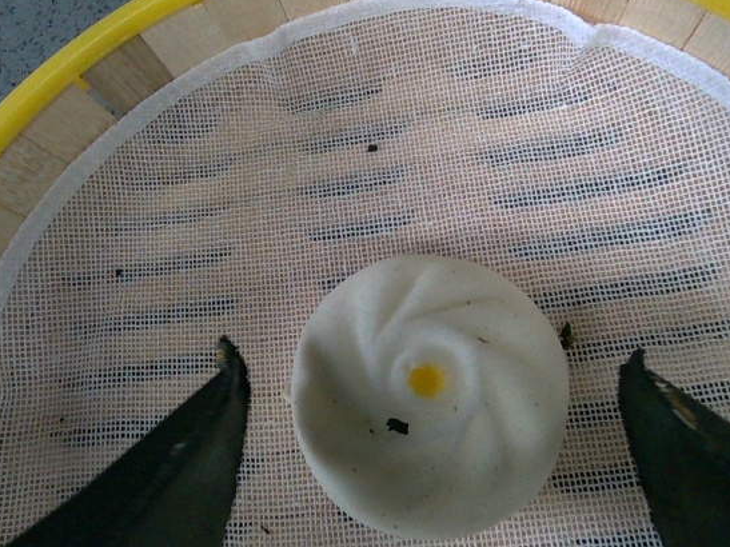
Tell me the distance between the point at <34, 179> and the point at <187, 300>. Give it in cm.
4.7
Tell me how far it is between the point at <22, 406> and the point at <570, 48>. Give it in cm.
16.3
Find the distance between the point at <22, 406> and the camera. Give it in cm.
13.4
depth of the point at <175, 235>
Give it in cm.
14.7
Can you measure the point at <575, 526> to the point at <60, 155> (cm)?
15.0
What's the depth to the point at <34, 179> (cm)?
13.3
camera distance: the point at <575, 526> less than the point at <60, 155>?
yes
